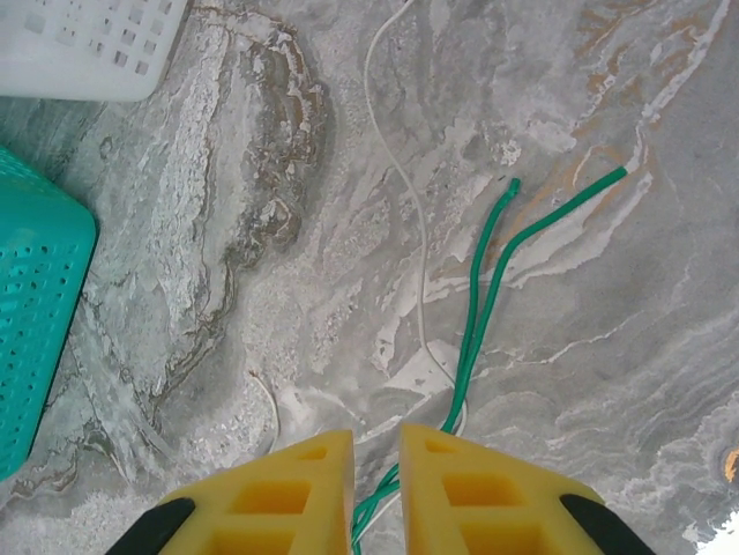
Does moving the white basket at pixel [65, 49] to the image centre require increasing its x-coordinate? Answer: Yes
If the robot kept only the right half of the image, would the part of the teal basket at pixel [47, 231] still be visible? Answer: No
